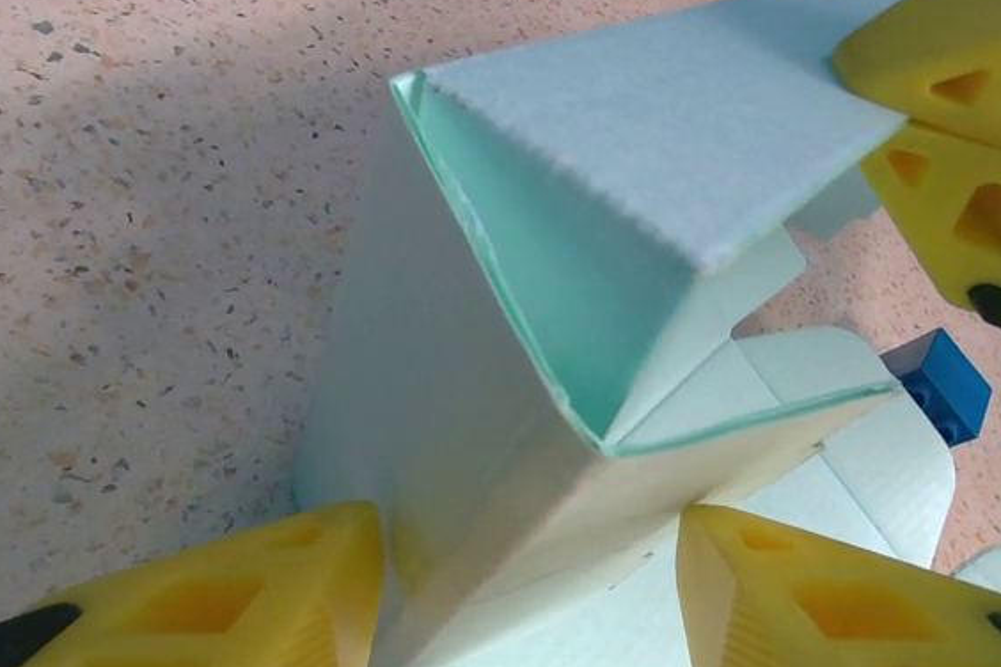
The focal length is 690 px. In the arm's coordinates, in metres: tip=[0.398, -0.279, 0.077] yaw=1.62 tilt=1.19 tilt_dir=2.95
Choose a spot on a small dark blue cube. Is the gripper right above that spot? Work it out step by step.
Small dark blue cube: at (945, 384)
Going straight down, the gripper lands at: (529, 538)
Gap right in the image ≈ 0.200 m
Gap up in the image ≈ 0.097 m
Image right, in the arm's axes = (cos(yaw), sin(yaw)) = (cos(1.62), sin(1.62)) = (-0.049, 0.999)
Image up, in the arm's axes = (-sin(yaw), cos(yaw)) = (-0.999, -0.049)
Move = gap right * image right + gap up * image up = 0.200 * (-0.049, 0.999) + 0.097 * (-0.999, -0.049) = (-0.107, 0.195) m
Goal = tip + move = (0.398, -0.279) + (-0.107, 0.195) = (0.291, -0.084) m
Length of the move = sqrt((-0.107)^2 + 0.195^2) = 0.222 m
Lined up (within 0.02 m)? 0.222 >= 0.02, so no
